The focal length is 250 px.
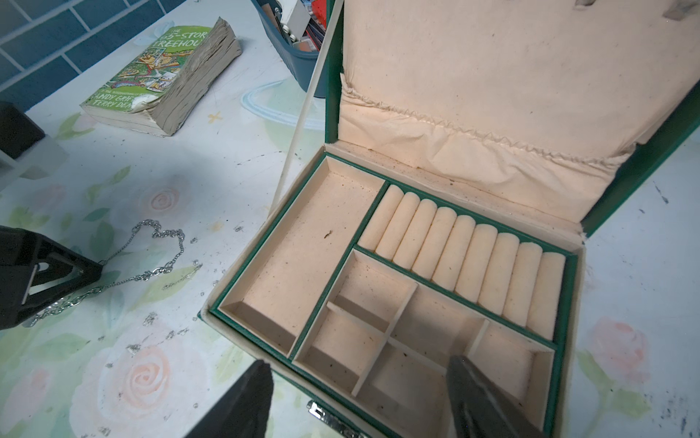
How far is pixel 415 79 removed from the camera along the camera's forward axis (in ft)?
0.65

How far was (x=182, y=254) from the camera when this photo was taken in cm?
25.7

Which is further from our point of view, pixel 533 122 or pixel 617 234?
pixel 617 234

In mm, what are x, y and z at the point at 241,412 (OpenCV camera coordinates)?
(-32, 50, 71)

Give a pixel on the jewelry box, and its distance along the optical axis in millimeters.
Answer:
[303, 258], 203 millimeters

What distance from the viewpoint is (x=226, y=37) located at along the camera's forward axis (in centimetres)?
38.4

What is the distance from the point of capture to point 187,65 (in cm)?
33.9

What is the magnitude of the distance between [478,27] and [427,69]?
0.125ft

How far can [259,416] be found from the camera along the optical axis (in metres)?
0.08

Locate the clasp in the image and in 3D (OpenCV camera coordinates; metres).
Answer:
(330, 412), at (-0.015, 0.109, 0.155)

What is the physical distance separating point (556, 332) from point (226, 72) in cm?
50.8

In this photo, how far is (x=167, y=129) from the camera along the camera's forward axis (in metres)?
0.33

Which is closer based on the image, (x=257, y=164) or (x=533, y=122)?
(x=533, y=122)

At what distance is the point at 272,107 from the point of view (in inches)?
13.94

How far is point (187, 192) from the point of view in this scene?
0.29 metres

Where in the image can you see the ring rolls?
[454,246]

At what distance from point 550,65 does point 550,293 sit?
5.60 inches

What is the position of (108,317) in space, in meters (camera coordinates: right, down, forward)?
(-0.231, 0.080, 0.231)

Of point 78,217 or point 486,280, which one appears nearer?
point 486,280

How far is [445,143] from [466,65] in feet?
0.17
